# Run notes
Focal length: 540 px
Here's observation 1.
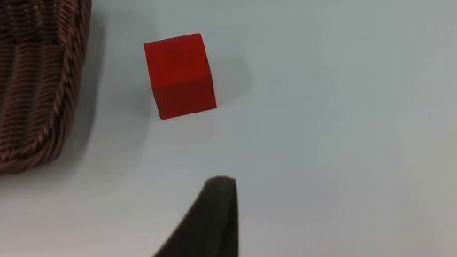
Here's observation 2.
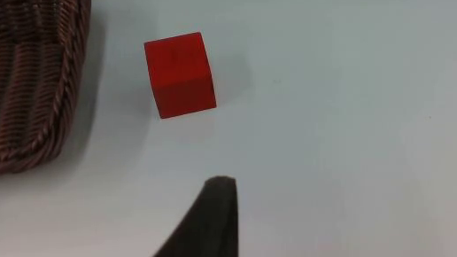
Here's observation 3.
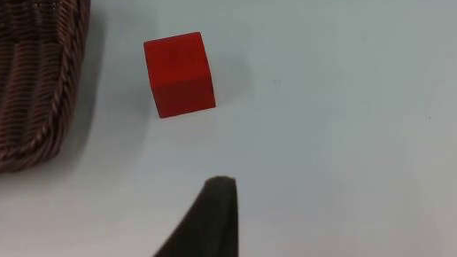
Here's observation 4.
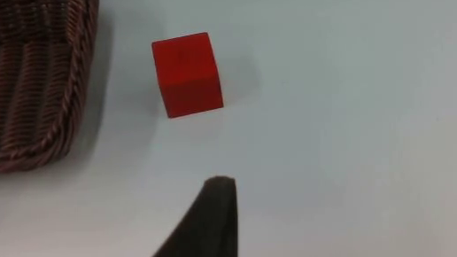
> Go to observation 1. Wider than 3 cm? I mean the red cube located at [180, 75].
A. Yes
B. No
A
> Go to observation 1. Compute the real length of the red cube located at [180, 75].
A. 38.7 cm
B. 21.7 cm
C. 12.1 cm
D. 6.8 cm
D
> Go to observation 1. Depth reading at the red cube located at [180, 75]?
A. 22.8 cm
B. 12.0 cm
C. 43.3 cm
C
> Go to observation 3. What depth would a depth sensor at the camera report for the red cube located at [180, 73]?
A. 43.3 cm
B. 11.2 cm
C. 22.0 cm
A
